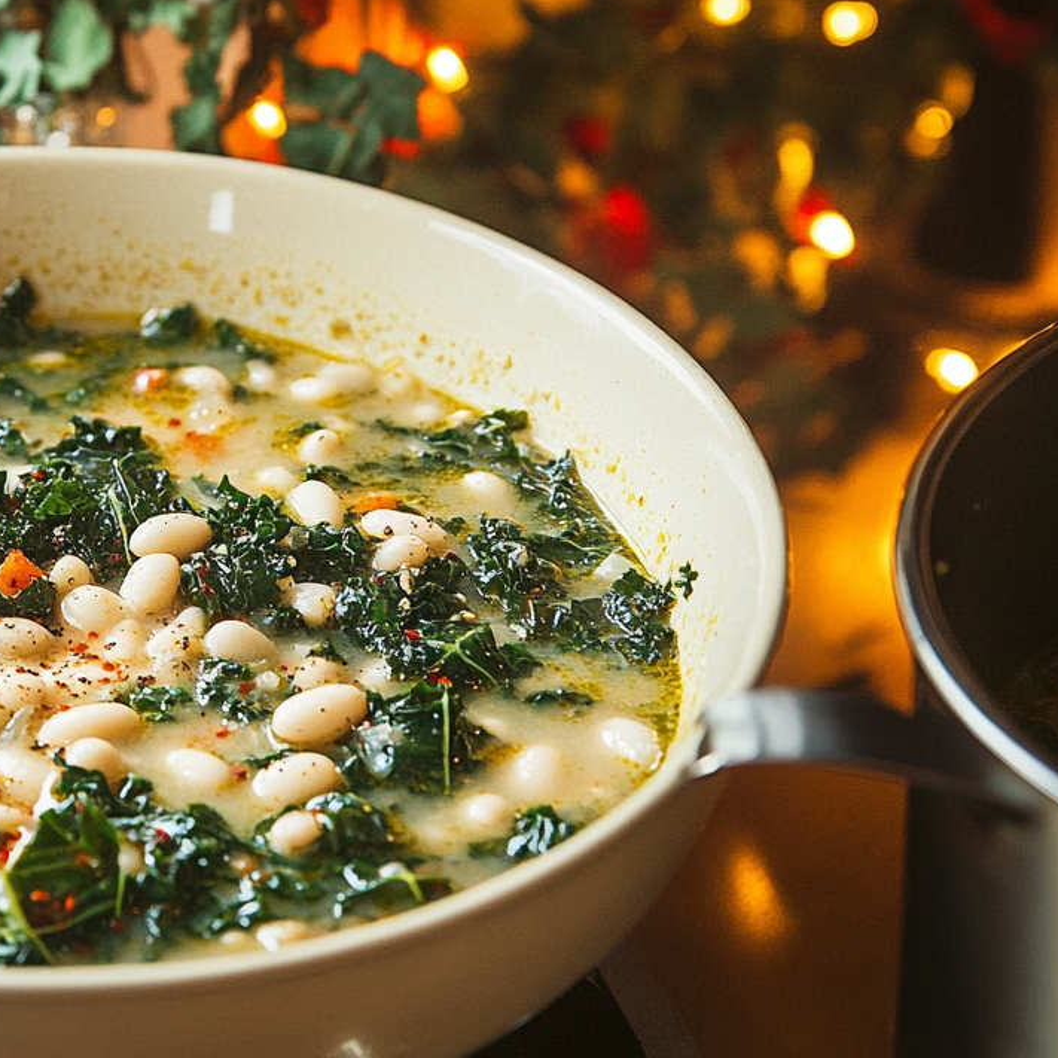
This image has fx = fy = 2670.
Nearer to camera: pixel column 203, row 201, or the pot handle at pixel column 853, row 741? Answer: The pot handle at pixel column 853, row 741.
Give me the range from the camera to pixel column 154, row 64. Measure in meters. Answer: About 0.922 m.
Give an estimate of the distance between pixel column 154, row 64 and the pot handle at pixel column 853, row 741. Measure in meters. Answer: About 0.495 m.
Estimate depth: pixel column 311, row 345. Measure in meters. Answer: About 0.756 m.
How much distance separates the camera from pixel column 506, row 520? Measure in meters. Answer: About 0.679 m.
